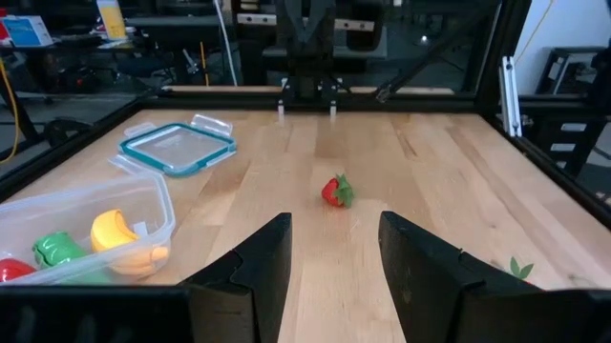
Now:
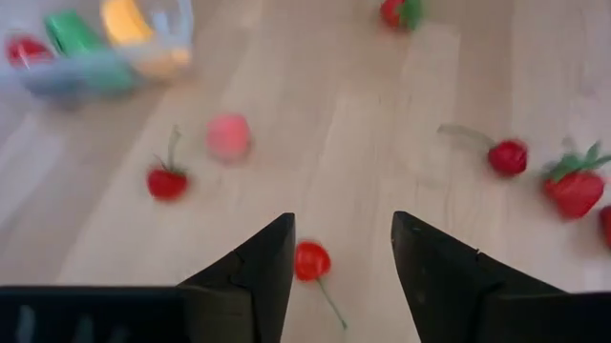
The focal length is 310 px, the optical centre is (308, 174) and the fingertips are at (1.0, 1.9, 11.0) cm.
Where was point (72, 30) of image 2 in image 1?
[61, 247]
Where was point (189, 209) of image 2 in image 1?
out of view
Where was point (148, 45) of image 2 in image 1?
[130, 247]
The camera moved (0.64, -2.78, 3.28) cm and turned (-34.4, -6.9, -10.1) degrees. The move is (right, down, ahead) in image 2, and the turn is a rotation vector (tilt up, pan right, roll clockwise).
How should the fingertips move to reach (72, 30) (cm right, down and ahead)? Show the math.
Same point in image 1: (61, 247)
Lens distortion: small
Corrected for the turn = (61, 247) rotated by (34.4, 6.9, 10.1) degrees = (108, 14)
Disparity in x = 108 - 72 = 36 px
Pixels from centre = 108 - 308 = -200 px
Depth = (focal length * move right - pixels from centre * move ahead) / disparity = (310 * 0.64 - (-200) * 3.28) / 36 = (198.4 - (-656)) / 36 = 854.4 / 36 = 23.7 cm
Right of the camera ~ -18.3 cm
Down from the camera ~ -11.2 cm
From the fingertips = (right, down, depth) - fingertips = (-18.3, -11.2, 23.7) - (1.0, 1.9, 11.0) = (-19.3, -13.1, 12.7) cm
Between the fingers? no
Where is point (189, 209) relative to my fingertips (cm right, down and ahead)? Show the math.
Same point in image 1: out of view, so can't triangulate
Depth ~ 21.4 cm
Right of the camera = (x - centre x) * depth / focal length = (189 - 308) * 21.4 / 310 = -8.2 cm
Down from the camera = (y - centre y) * depth / focal length = (209 - 174) * 21.4 / 310 = 2.4 cm
From the fingertips = (right, down, depth) - fingertips = (-8.2, 2.4, 21.4) - (1.0, 1.9, 11.0) = (-9.2, 0.5, 10.4) cm
Between the fingers? no
